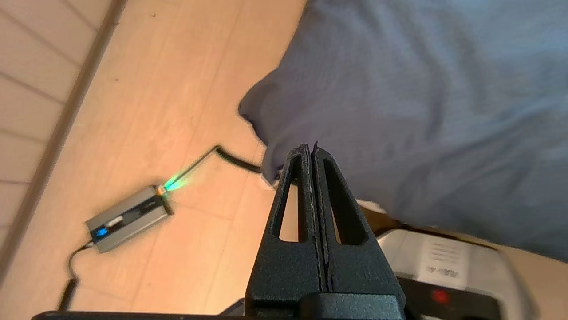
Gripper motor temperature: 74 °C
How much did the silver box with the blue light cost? Can't tell from the photo.
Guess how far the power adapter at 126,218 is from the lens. About 37.0 inches.
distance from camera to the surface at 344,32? About 12.9 inches.
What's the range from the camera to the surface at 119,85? About 40.8 inches.
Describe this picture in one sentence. A black gripper points over a wooden floor, with a dark grey-blue cloth on the right and a small silver box with cables on the left.
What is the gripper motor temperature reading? The gripper motor temperature reads 74 °C.
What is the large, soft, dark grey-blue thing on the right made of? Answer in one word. Fabric
